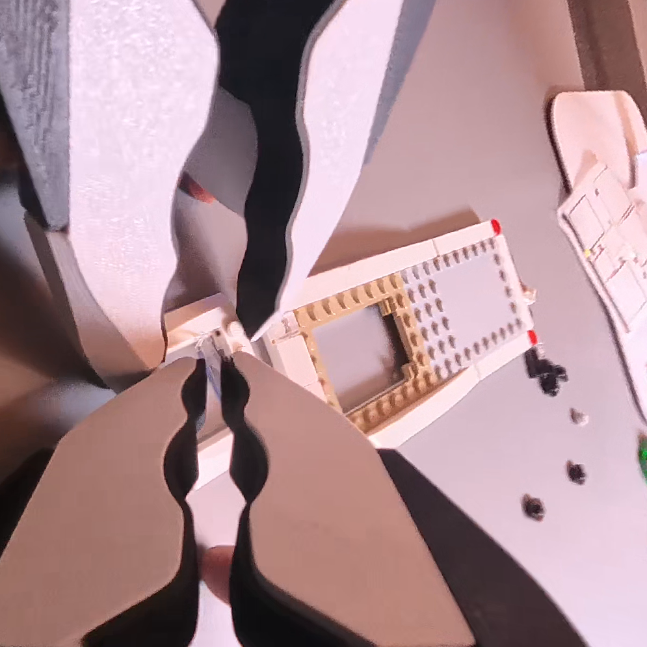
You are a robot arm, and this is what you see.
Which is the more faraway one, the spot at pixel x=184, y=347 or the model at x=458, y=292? The farther one is the model at x=458, y=292.
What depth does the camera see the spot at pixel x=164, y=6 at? 3 inches from the camera.
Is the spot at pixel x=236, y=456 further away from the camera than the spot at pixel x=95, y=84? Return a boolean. true
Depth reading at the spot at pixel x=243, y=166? Somewhere near 6 inches.
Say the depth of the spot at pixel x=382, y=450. Around 4 inches.
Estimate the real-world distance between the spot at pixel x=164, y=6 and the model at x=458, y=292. I get 7 inches.
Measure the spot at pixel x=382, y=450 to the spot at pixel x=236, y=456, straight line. Best guess: 1 inch.
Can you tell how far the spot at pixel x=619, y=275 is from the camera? 15 inches, roughly.
